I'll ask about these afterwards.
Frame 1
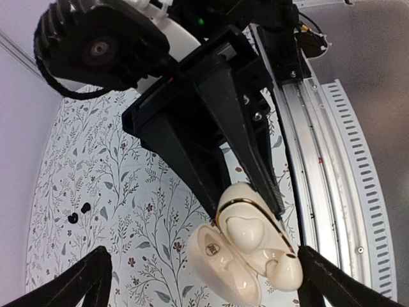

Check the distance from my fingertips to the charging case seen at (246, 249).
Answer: 22 millimetres.
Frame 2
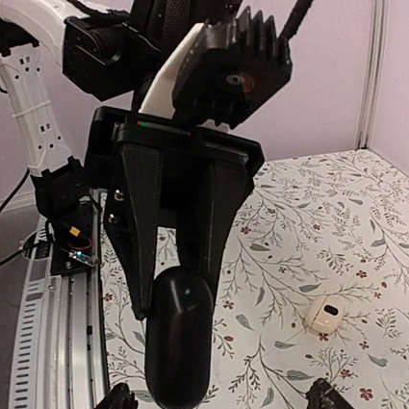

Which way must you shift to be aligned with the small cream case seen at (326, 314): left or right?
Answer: Right.
